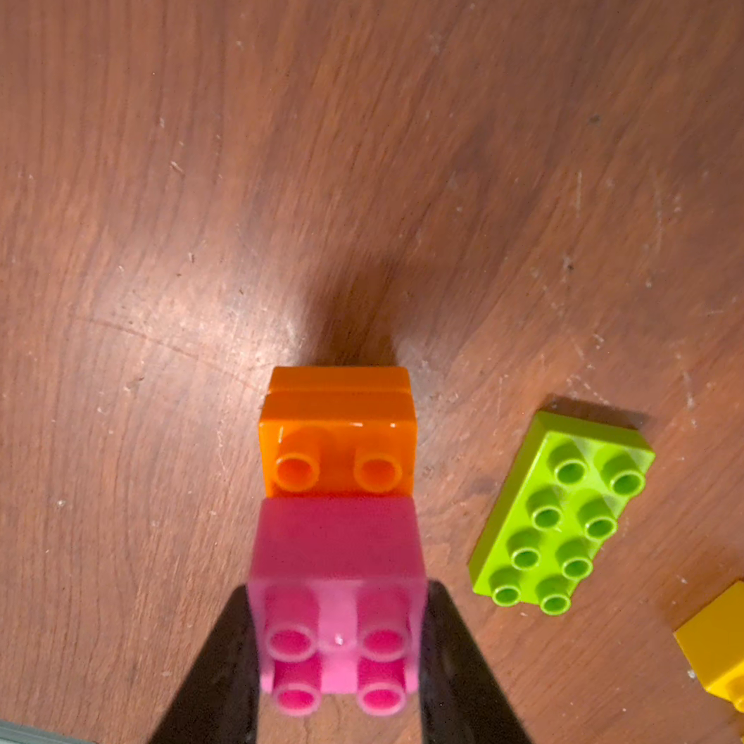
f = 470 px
If I want a cropped picture showing the pink brick at column 336, row 588 without the long green brick at column 581, row 464, should I cut from the right or left side?

Right.

If a robot used the pink brick at column 336, row 588's position as its estimate of where the long green brick at column 581, row 464 is, which way would that estimate be off in the image, right or left?

Left.

If you set aside whichever of the pink brick at column 336, row 588 and the long green brick at column 581, row 464 is farther from the camera, is the pink brick at column 336, row 588 what remains?

Yes.

